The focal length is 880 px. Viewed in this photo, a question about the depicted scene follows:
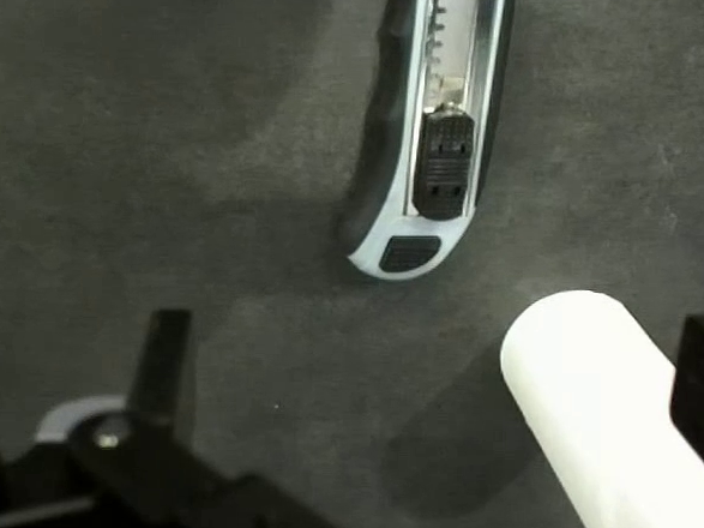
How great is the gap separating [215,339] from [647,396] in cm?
14.6

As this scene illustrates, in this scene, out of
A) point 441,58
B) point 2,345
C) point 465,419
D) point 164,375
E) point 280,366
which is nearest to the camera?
point 164,375

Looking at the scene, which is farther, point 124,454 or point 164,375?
point 164,375

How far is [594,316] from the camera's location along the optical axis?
32.1cm

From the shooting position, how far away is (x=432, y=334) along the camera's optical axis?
0.333 m

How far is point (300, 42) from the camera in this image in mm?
278

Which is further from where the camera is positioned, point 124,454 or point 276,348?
point 276,348

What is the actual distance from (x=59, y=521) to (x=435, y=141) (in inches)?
7.53

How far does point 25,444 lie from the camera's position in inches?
12.84

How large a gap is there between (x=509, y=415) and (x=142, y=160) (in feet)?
0.576

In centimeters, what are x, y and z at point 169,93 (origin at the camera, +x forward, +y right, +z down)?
(27.8, -5.9, -5.5)

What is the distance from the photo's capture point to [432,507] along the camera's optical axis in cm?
37.1

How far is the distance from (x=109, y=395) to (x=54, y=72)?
12.1 cm

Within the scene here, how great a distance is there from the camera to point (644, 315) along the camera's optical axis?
0.343m

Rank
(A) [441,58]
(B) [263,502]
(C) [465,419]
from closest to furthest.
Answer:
(B) [263,502] < (A) [441,58] < (C) [465,419]

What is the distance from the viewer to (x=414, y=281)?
1.058 ft

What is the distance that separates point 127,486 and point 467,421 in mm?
265

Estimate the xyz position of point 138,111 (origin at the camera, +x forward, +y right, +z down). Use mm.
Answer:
(279, -69, -49)

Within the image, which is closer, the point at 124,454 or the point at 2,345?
the point at 124,454

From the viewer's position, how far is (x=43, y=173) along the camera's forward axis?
28.2cm

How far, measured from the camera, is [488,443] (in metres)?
0.360

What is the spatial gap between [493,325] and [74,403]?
0.522 feet

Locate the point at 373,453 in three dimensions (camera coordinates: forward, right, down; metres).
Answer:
(0.354, 0.008, 0.075)
